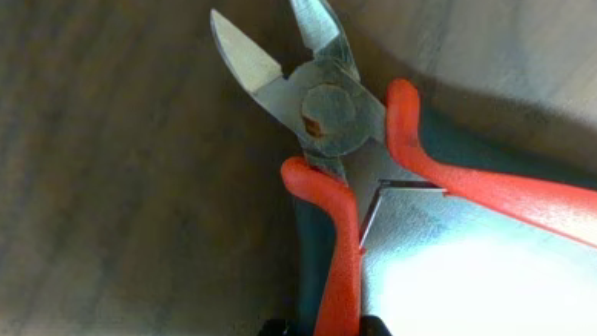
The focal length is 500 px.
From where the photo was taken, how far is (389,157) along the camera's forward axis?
0.289 feet

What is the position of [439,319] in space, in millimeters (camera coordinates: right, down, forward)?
(28, 30, 98)

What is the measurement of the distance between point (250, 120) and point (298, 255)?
2.7 cm

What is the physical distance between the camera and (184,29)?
0.084 m

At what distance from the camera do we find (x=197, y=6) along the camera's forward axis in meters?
0.083

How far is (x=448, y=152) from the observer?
0.084 meters

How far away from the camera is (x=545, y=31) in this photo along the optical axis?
8.2cm

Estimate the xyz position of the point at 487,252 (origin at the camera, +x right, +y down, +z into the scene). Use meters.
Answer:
(0.036, 0.016, 0.094)

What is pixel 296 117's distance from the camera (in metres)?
0.085

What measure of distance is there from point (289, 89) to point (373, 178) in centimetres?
2.2

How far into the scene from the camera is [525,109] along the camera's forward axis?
86mm

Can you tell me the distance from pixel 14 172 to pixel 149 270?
0.030m

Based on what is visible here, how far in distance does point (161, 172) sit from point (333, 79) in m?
0.035

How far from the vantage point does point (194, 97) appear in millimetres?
87

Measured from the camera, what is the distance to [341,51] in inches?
3.24

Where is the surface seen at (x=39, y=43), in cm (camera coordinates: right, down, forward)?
(-4.3, -2.1, 8.5)

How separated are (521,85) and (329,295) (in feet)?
0.164
